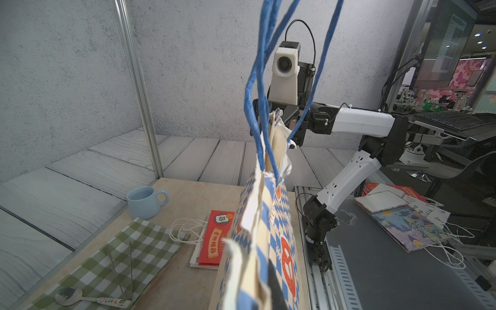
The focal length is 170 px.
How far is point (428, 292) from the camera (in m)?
0.48
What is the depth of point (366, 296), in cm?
46.4
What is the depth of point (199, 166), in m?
0.87
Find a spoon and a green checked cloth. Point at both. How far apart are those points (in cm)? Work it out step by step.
Spoon: at (69, 295), depth ≈ 40.2 cm
Green checked cloth: at (152, 244), depth ≈ 53.2 cm
Offset across the image ≈ 12.9 cm
Depth offset = 53.2 − 40.2 = 13.0 cm
Distance = √(offset across the image² + depth offset²) = √(12.9² + 13.0²) = 18.3 cm
